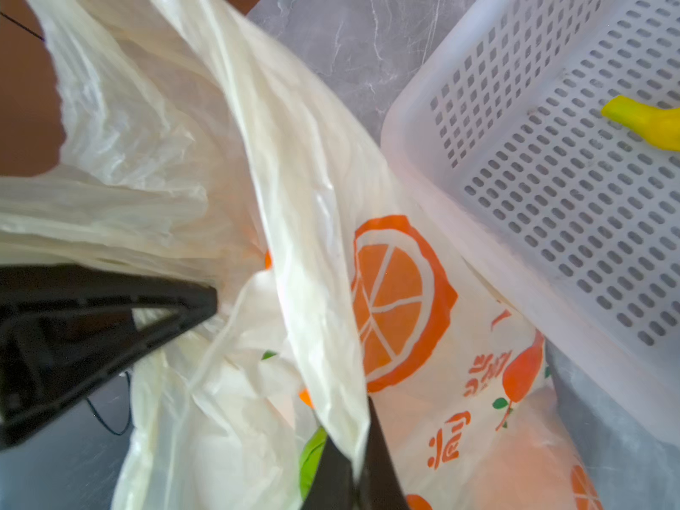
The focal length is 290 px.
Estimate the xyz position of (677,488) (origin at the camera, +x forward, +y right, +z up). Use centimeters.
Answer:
(18.1, 22.5, -14.5)

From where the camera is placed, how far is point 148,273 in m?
0.125

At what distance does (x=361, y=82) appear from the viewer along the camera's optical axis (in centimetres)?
31.1

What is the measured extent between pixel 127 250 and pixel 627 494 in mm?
334

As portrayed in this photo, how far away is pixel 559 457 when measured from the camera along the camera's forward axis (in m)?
0.174

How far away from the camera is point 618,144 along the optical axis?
8.17 inches

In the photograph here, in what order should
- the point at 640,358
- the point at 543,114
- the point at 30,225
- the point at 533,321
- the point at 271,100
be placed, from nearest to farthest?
the point at 271,100 < the point at 30,225 < the point at 533,321 < the point at 640,358 < the point at 543,114

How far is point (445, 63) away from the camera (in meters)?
0.171

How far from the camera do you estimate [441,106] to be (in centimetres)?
18.9

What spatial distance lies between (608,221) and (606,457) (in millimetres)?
160

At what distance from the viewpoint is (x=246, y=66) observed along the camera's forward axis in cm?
6.5

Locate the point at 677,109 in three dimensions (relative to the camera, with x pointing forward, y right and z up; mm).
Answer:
(177, 227, 91)

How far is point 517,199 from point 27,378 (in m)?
0.300

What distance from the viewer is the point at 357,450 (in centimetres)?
7.1

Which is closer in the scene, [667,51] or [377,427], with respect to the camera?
[377,427]

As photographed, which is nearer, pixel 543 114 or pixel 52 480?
pixel 543 114

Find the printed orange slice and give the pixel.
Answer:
[392, 304]
